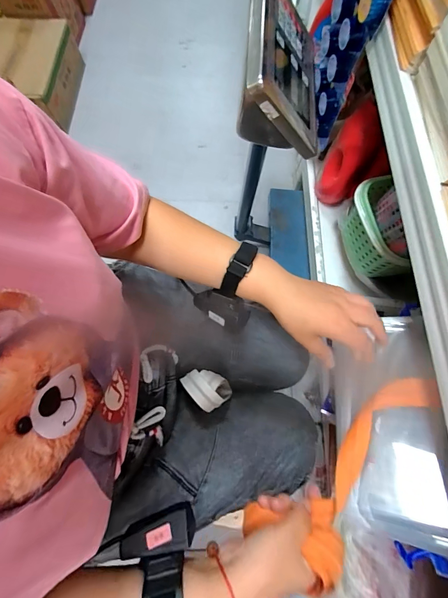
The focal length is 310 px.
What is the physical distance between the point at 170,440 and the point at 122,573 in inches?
5.47

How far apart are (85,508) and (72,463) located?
0.037 m

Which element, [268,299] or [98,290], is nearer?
[98,290]

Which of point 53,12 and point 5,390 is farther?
point 53,12

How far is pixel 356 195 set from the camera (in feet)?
2.024

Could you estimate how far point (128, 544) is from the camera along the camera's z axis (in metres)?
0.354

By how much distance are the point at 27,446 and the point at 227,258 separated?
0.792 feet

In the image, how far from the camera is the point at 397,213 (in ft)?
1.689

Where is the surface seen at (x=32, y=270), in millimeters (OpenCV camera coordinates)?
(-122, -22, 199)

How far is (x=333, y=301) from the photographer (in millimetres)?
375

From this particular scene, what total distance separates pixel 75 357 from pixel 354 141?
0.696 meters

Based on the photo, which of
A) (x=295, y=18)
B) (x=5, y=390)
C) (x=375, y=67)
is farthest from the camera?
(x=375, y=67)

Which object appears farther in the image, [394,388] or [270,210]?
[270,210]

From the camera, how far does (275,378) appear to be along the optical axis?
0.546m

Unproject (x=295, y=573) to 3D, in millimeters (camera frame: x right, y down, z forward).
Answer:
(67, 246, 341)

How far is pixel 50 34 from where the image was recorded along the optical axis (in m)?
1.020

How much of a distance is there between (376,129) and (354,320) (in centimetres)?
46.5

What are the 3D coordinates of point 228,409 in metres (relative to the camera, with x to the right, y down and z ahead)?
(0.008, 0.157, 0.514)

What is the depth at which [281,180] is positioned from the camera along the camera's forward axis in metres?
1.095

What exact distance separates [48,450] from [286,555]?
258 mm

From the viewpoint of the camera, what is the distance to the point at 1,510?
0.619 feet

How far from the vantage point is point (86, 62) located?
1.231 m

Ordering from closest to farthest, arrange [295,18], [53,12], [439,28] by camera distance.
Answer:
[439,28] → [295,18] → [53,12]
